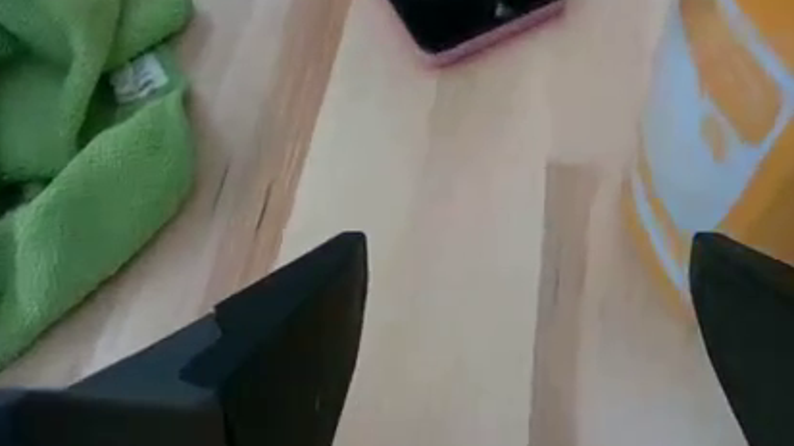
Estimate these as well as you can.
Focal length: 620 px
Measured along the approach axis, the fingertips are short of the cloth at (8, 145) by 116 millimeters.
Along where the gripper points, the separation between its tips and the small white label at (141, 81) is 161 millimeters.
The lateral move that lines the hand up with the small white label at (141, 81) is 152 millimeters to the left.
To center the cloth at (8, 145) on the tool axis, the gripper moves 181 millimeters to the left and 20 millimeters down.
